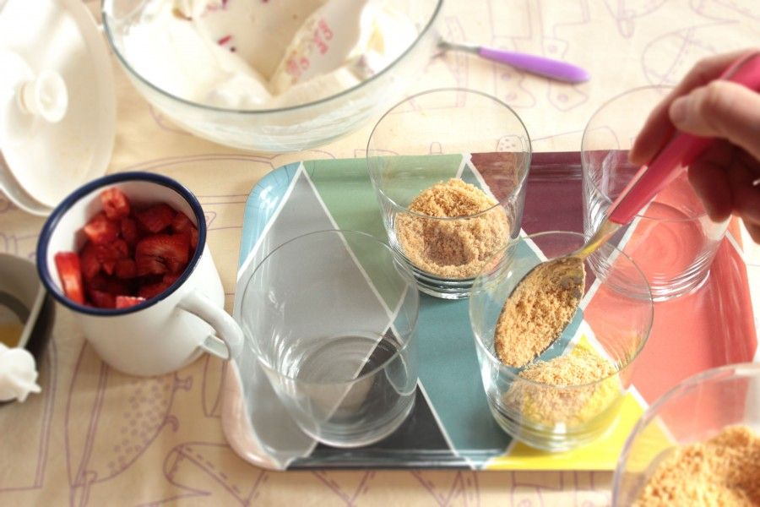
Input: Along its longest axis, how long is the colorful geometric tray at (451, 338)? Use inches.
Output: About 9.9 in, I think.
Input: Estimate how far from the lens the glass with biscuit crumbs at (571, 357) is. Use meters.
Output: Approximately 0.513 m.
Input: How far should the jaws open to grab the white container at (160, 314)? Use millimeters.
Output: Around 94 mm, I'd say.
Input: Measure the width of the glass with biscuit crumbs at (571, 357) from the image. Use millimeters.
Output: I'd say 79 mm.
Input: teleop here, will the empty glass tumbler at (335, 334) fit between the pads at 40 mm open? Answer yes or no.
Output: no
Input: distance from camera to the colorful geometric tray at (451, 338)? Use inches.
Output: 20.5 in, roughly.
